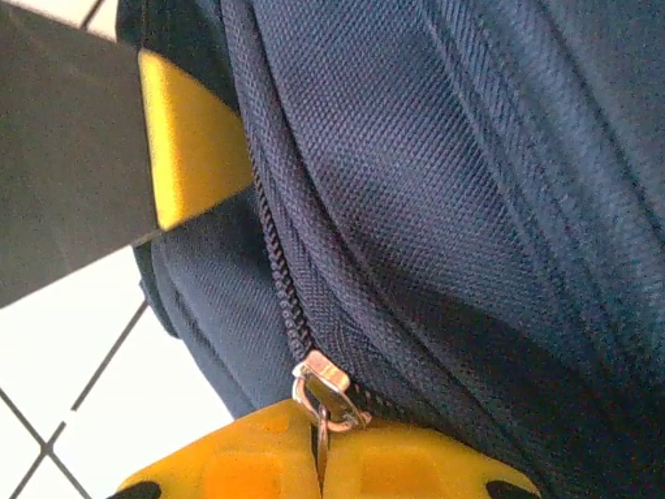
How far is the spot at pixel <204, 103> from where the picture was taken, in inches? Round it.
Its depth is about 4 inches.

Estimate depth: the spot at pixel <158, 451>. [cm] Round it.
Maybe 17 centimetres.

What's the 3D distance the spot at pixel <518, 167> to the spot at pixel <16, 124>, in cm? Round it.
It comes to 9 centimetres.

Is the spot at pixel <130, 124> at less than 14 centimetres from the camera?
yes

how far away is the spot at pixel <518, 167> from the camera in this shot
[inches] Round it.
The spot at pixel <518, 167> sits about 3 inches away.

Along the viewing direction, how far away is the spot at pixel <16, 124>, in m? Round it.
0.09 metres or so.

